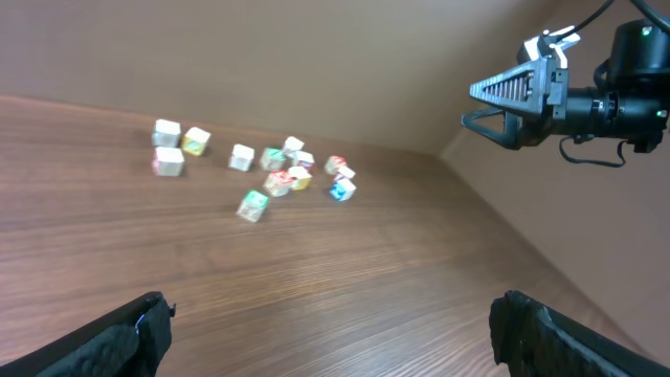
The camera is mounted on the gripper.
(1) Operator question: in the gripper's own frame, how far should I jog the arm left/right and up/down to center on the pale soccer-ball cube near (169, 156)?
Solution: It's 23.0 cm left and 9.2 cm down in the gripper's frame.
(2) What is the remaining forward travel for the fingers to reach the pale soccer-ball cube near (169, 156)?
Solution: 36.7 cm from the fingertips.
